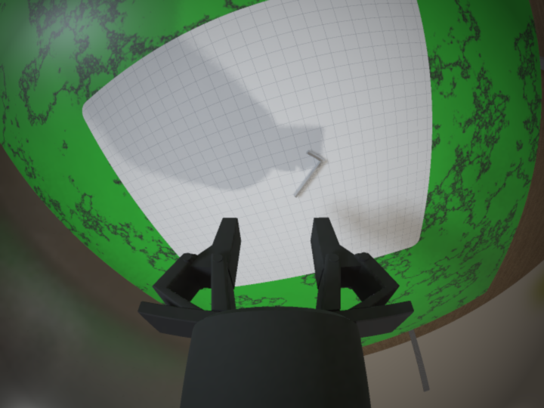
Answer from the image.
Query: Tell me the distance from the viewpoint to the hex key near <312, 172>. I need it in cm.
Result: 17.9 centimeters
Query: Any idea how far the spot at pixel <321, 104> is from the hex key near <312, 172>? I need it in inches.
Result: 2.2 inches
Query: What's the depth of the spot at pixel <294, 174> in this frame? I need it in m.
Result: 0.184 meters
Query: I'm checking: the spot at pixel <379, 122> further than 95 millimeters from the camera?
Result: yes
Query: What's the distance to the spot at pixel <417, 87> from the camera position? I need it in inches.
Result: 5.2 inches
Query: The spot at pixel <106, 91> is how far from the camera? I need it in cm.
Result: 13.3 centimeters
